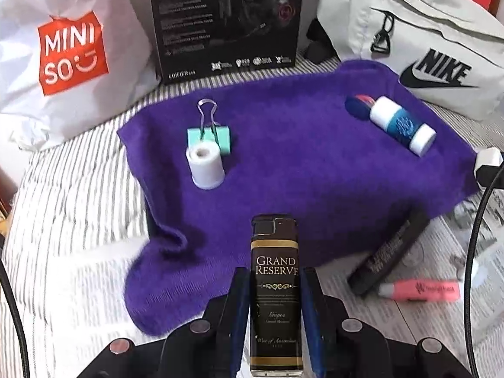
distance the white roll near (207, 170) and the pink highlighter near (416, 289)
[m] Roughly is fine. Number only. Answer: 0.19
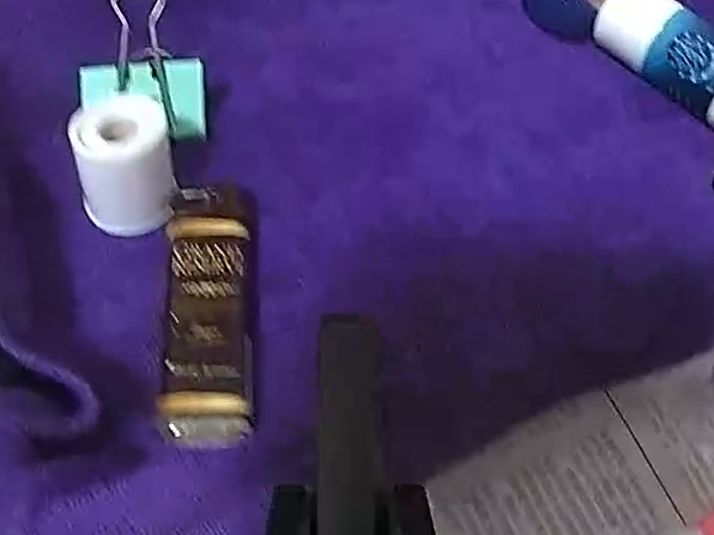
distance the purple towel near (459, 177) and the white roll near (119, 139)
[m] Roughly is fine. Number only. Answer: 0.11
